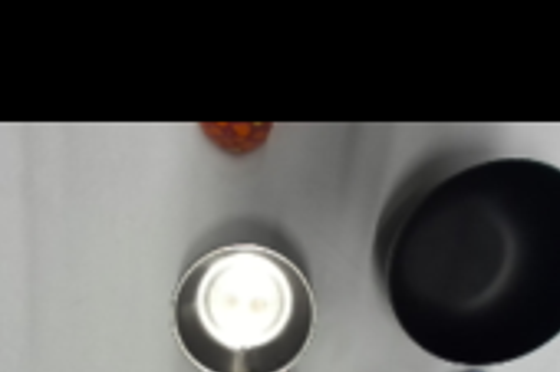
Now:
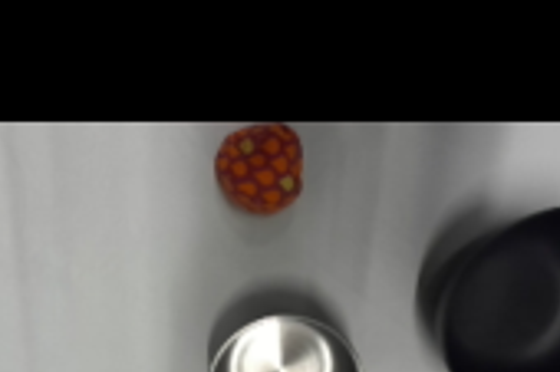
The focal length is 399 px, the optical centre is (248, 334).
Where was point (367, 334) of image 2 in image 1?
[324, 273]
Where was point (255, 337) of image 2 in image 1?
[220, 268]
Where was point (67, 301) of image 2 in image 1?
[46, 220]
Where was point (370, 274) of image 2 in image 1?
[330, 216]
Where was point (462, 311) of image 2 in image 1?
[412, 257]
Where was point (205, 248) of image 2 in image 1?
[179, 179]
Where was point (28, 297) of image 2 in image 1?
[9, 214]
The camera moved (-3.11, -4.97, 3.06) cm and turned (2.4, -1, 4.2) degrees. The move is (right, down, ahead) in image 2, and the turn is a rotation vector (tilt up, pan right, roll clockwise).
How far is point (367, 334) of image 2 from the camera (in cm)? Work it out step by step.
Same point in image 1: (324, 273)
Lens distortion: small
Corrected for the turn = (324, 273) rotated by (-2.4, 1, -4.2) degrees = (327, 284)
Parallax in y = 284 - 334 = -50 px
Pixels from centre = 284 - 334 = -50 px
Depth = (focal length × move down - pixels from centre × move ahead) / parallax = (399 × (-4.97) - (-50) × 3.06) / (-50) = (-1983.03 - (-153)) / (-50) = -1830.03 / (-50) = 36.6 cm
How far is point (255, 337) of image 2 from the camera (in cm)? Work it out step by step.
Same point in image 1: (220, 268)
Lens distortion: small
Corrected for the turn = (220, 268) rotated by (-2.4, 1, -4.2) degrees = (223, 287)
Parallax in y = 287 - 337 = -50 px
Pixels from centre = 287 - 334 = -47 px
Depth = (focal length × move down - pixels from centre × move ahead) / parallax = (399 × (-4.97) - (-47) × 3.06) / (-50) = (-1983.03 - (-143.82)) / (-50) = -1839.21 / (-50) = 36.8 cm
